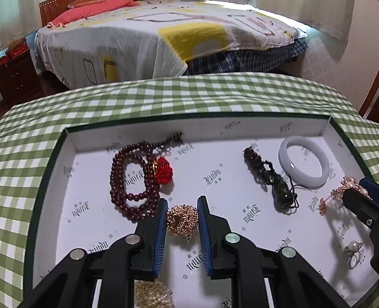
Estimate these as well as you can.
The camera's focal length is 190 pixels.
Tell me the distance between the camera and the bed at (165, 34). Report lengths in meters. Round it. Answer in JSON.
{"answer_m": 0.32}

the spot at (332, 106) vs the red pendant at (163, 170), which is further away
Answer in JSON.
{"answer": "spot at (332, 106)"}

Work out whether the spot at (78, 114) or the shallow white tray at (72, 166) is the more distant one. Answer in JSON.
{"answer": "spot at (78, 114)"}

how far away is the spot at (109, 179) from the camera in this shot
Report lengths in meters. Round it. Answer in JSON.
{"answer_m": 0.16}

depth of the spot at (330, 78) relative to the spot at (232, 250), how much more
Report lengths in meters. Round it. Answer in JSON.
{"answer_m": 1.05}

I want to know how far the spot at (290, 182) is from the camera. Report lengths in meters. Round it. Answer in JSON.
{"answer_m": 0.17}

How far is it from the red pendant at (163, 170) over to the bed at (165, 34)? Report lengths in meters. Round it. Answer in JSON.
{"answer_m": 0.31}

